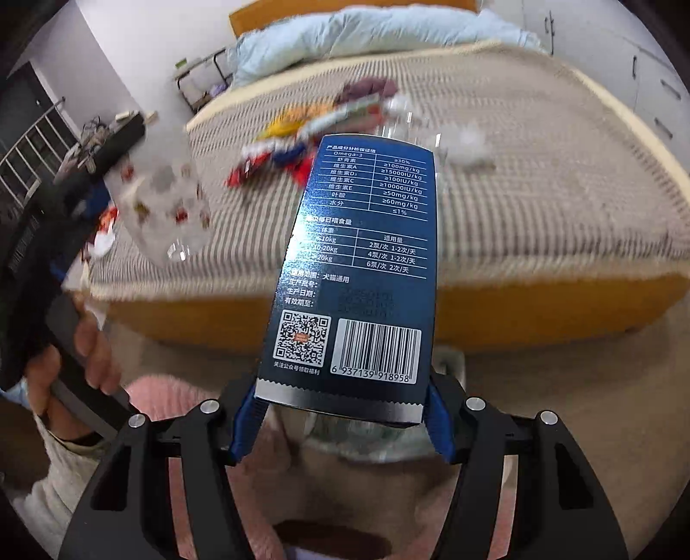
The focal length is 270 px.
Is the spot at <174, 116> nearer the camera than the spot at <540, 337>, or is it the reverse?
spot at <540, 337>
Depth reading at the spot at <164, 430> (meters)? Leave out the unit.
0.064
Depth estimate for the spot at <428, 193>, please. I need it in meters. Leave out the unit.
0.112
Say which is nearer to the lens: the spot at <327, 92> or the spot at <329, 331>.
spot at <329, 331>
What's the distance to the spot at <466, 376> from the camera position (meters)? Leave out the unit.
0.554
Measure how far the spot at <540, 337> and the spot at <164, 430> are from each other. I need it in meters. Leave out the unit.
0.515
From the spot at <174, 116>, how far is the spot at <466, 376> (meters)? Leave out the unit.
2.397
